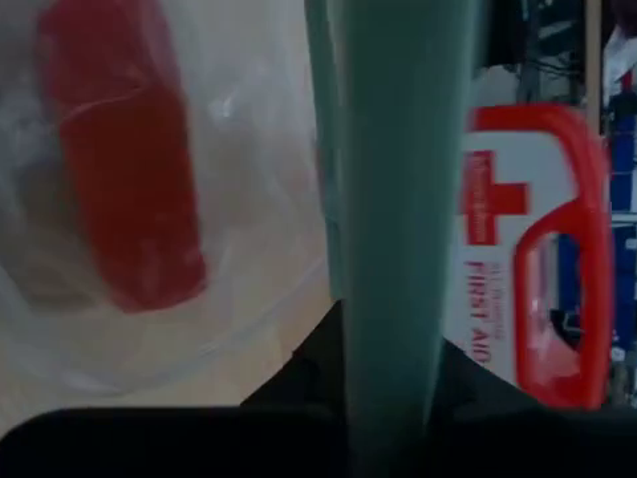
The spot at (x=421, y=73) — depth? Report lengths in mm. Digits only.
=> 46
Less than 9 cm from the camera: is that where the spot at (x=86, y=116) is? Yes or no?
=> no
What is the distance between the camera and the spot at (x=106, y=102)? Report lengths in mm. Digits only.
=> 158
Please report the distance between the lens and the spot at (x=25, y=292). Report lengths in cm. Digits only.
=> 16.0
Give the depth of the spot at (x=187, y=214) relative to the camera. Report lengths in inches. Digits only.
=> 6.9
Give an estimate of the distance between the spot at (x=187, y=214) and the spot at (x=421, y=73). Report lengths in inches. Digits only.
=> 5.7
